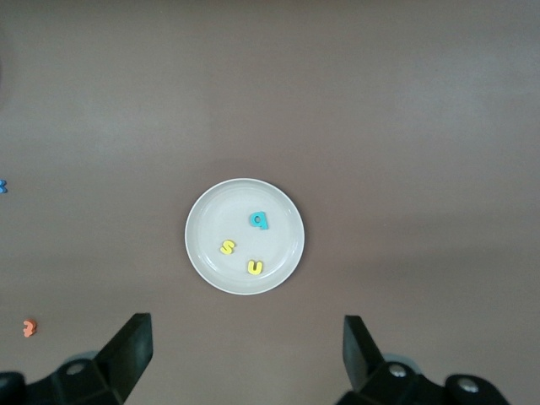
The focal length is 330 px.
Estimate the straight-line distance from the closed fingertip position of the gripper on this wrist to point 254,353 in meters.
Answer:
0.484

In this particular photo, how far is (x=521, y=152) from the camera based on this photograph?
1.776 feet

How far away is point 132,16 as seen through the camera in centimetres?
52.5

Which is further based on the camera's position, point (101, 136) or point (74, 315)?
point (74, 315)

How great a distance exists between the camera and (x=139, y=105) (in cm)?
54.2

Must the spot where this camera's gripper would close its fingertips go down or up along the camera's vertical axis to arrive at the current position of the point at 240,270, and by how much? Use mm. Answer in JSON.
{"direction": "down", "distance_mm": 57}

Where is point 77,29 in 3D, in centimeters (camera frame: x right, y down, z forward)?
(-31.9, -28.5, 52.9)

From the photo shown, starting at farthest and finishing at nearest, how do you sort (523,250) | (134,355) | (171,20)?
(523,250)
(171,20)
(134,355)

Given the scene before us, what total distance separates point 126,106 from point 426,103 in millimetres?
498

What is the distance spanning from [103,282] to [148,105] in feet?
1.064

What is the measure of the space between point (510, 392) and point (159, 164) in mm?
753

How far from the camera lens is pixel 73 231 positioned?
22.52 inches

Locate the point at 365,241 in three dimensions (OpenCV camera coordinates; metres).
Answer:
(0.162, 0.066, 0.565)

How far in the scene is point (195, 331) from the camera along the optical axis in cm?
59.3

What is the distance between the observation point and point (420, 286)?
57.4 centimetres

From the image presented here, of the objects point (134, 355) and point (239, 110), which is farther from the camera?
point (239, 110)

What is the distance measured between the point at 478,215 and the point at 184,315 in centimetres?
54.6

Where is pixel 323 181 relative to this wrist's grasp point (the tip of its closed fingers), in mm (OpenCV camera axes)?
(98, -97, 389)

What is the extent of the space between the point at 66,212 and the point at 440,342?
70.6 cm

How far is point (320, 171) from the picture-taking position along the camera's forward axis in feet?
1.809

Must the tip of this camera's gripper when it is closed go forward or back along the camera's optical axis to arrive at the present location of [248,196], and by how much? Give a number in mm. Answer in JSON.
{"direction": "forward", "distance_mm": 389}

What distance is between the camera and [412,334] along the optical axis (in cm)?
58.5

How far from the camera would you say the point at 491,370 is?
0.591 m

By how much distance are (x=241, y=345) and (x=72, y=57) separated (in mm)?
574

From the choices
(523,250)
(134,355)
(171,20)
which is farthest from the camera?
(523,250)

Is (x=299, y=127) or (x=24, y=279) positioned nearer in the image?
(x=299, y=127)

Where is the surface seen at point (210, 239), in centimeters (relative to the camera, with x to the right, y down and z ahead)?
(-10.6, 6.1, 56.4)
